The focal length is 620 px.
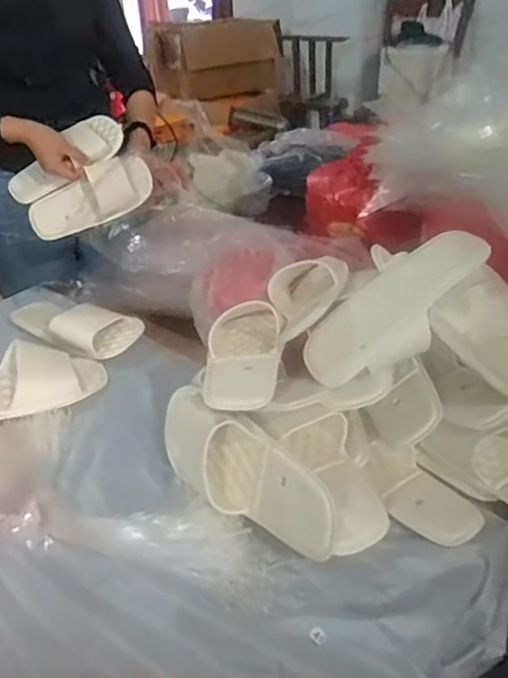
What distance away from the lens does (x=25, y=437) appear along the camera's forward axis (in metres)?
0.824

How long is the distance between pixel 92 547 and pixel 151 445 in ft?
0.548

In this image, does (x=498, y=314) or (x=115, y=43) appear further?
(x=115, y=43)

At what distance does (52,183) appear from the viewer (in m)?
1.145

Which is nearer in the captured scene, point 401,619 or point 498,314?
point 401,619

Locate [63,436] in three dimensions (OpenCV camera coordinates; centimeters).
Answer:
(-25.5, 13.0, 83.0)

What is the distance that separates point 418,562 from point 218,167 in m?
1.236

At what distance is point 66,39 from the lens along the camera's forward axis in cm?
122.4

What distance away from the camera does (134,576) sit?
63.7 cm

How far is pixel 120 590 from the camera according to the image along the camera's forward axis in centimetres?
62.8

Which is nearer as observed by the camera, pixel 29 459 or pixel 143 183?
pixel 29 459

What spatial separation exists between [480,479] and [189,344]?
529mm

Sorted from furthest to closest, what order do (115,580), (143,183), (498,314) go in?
(143,183) → (498,314) → (115,580)

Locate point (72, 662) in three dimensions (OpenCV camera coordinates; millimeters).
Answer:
(-166, 295, 573)

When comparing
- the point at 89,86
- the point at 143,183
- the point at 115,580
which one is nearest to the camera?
the point at 115,580

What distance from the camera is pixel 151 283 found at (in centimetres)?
116.3

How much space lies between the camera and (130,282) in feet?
3.837

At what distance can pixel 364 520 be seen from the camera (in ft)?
2.072

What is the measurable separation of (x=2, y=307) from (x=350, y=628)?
34.92 inches

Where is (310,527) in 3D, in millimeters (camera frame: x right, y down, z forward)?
(54, 182, 608)

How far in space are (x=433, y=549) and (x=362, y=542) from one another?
3.44 inches

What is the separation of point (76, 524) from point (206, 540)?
0.148 meters

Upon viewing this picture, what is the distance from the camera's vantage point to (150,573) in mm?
636
